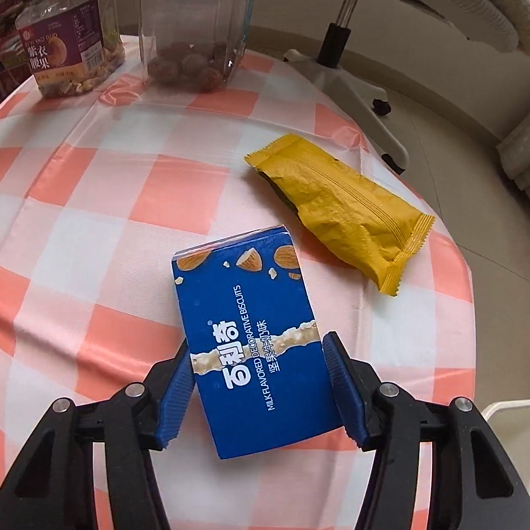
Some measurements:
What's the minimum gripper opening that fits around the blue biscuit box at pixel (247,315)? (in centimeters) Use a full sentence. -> Side to side, the width of the blue biscuit box at pixel (247,315) is about 5 cm.
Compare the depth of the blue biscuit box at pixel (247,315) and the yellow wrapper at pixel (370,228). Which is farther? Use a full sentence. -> Ranking the blue biscuit box at pixel (247,315) and the yellow wrapper at pixel (370,228) by depth, the farther comes out as the yellow wrapper.
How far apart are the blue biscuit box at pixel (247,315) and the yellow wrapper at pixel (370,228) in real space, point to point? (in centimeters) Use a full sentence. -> The straight-line distance between the blue biscuit box at pixel (247,315) and the yellow wrapper at pixel (370,228) is 10 cm.
